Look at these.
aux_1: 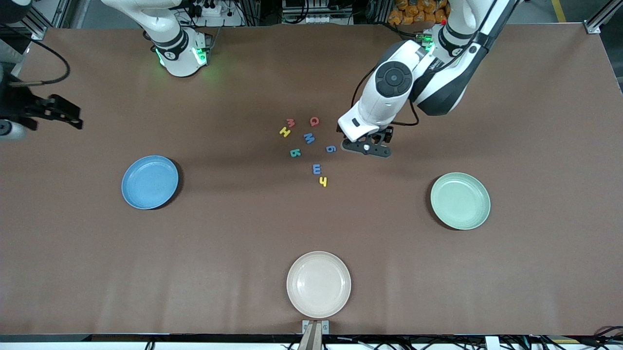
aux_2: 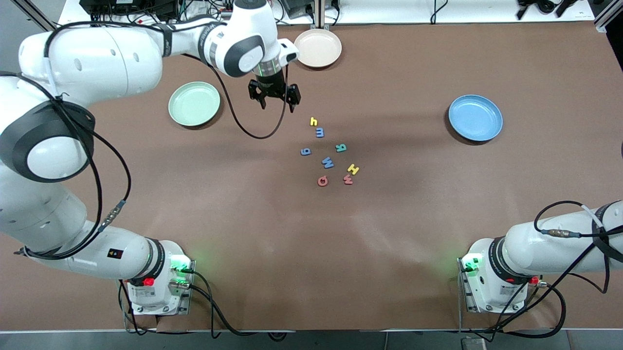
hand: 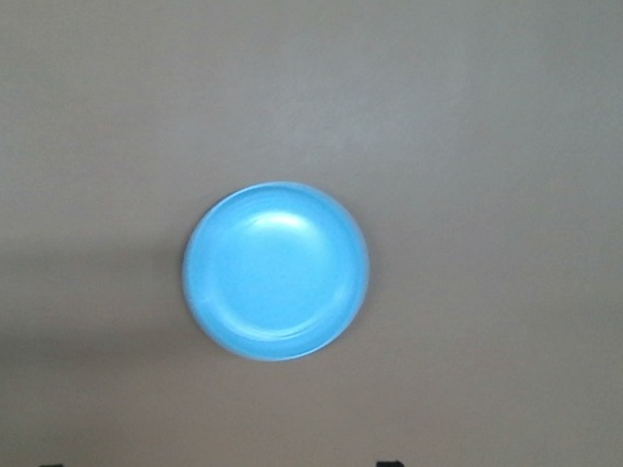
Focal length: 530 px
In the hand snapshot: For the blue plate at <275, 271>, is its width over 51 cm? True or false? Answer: False
